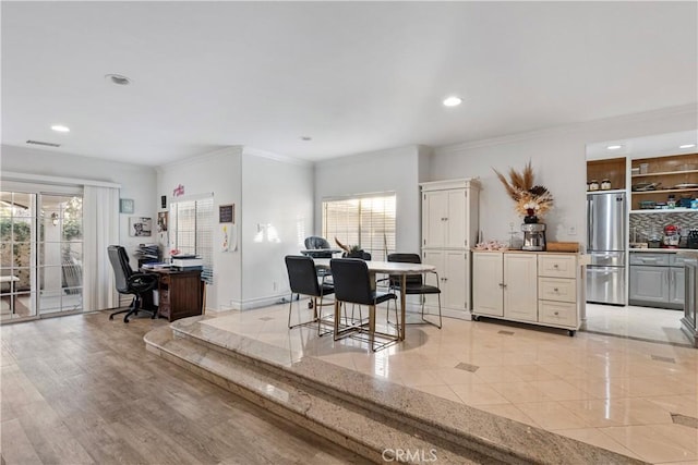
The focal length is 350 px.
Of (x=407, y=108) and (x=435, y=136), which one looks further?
(x=435, y=136)

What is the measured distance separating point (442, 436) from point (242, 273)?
397 cm

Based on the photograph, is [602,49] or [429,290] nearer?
[602,49]

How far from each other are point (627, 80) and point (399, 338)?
3.25 meters

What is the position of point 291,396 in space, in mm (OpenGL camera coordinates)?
(-445, -1280, -2717)

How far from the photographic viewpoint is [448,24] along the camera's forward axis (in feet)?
7.50

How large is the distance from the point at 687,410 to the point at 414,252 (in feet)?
11.2

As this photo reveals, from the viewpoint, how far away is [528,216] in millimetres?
4496

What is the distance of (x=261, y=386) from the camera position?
2908mm

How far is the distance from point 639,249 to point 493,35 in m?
5.52

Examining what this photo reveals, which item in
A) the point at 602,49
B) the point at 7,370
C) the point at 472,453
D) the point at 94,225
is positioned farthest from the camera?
the point at 94,225

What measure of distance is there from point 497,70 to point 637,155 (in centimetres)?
493

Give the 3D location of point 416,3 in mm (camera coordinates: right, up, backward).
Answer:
(399, 1362, -2078)

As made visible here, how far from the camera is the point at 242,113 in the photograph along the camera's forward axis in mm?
3943

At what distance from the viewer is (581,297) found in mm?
4664

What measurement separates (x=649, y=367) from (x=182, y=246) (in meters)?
6.67

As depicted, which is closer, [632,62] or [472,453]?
[472,453]

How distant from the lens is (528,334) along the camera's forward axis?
4125mm

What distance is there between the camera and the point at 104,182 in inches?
241

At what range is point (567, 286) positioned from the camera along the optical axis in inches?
161

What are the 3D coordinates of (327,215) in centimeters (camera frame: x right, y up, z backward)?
(-40, 33, -652)

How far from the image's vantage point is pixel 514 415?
2.26 metres

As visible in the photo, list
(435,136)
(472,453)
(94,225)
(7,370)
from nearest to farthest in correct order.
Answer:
(472,453) < (7,370) < (435,136) < (94,225)
